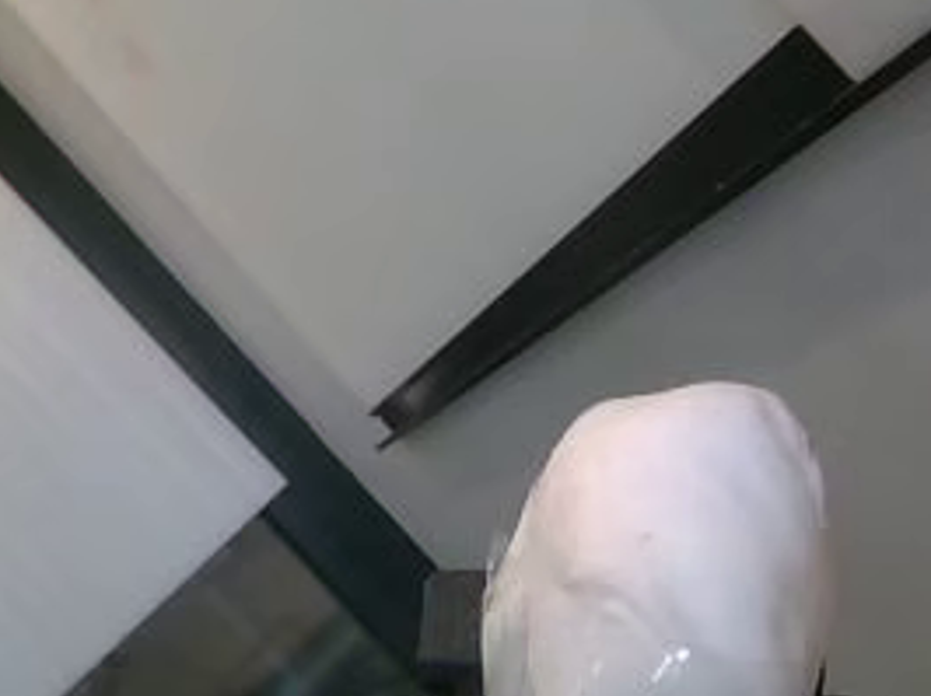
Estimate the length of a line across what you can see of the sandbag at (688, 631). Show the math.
True size ≈ 3.6 cm
Edge pixels: (485, 625), (824, 636)
Size in pixels = √((824 - 485)² + (636 - 625)²) = 339 px
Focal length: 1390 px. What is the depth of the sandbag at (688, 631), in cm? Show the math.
Depth = focal length · true size / size in pixels = 1390 · 3.6 / 339 = 14.8 cm
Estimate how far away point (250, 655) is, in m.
2.358
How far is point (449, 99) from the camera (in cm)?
114.8
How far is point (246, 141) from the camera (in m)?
1.596
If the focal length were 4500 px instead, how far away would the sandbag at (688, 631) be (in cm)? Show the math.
Depth = focal length · true size / size in pixels = 4500 · 3.6 / 339 = 47.8 cm
